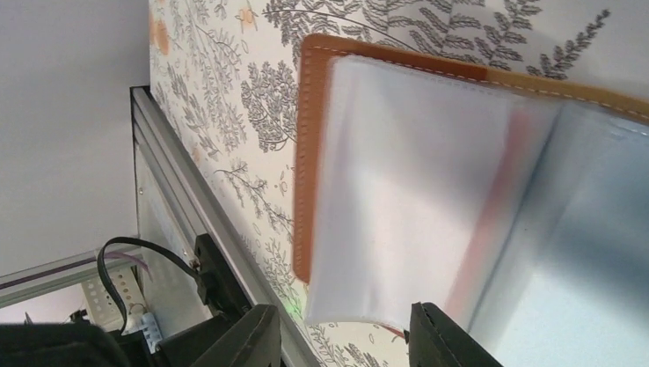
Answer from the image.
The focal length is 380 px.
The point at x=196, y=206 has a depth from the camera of 34 centimetres.
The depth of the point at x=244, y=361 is 7 centimetres.
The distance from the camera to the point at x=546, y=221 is 10 centimetres.
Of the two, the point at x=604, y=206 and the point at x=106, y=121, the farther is the point at x=106, y=121.
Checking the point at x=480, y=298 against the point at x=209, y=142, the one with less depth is the point at x=480, y=298.
